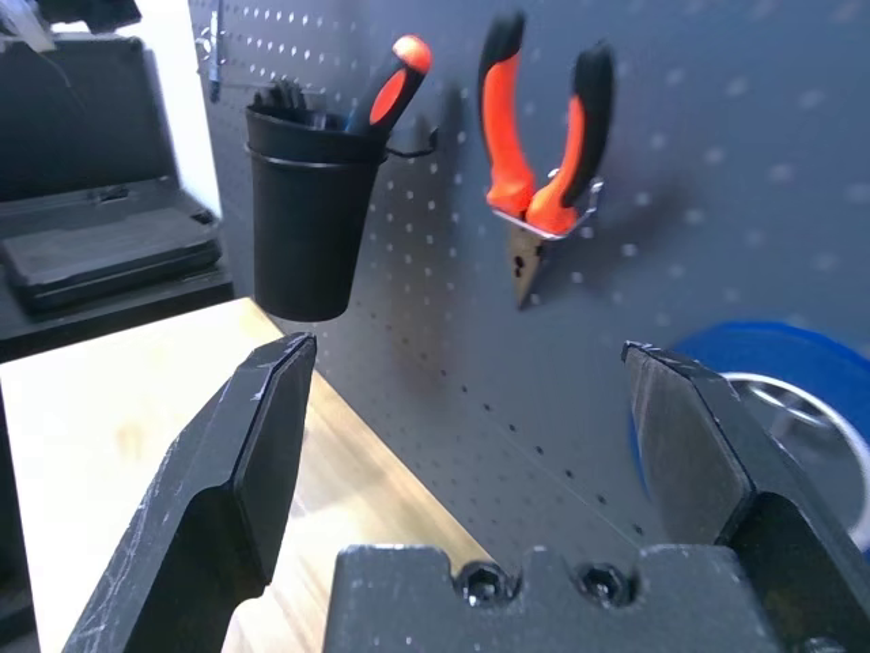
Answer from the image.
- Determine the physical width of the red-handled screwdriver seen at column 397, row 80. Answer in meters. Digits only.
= 0.023
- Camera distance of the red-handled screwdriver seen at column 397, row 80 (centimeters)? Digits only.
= 28.8
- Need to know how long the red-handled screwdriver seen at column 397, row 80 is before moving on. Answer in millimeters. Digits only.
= 58
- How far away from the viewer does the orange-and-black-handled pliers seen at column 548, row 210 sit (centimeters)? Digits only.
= 23.5
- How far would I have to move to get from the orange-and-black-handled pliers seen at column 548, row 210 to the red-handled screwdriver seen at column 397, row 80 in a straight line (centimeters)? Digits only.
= 11.8
